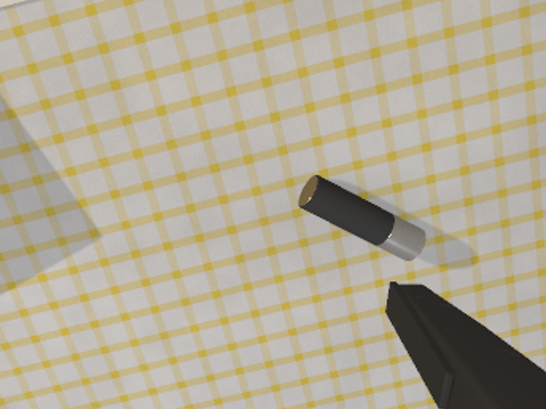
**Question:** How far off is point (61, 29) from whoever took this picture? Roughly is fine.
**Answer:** Around 19 cm.

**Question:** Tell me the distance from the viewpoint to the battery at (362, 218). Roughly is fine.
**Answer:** Around 21 cm.

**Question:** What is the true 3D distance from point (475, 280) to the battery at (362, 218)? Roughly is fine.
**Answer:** Around 7 cm.

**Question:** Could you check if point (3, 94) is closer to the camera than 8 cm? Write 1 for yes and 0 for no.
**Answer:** 0

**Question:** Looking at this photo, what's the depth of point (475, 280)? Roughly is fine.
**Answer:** Around 25 cm.

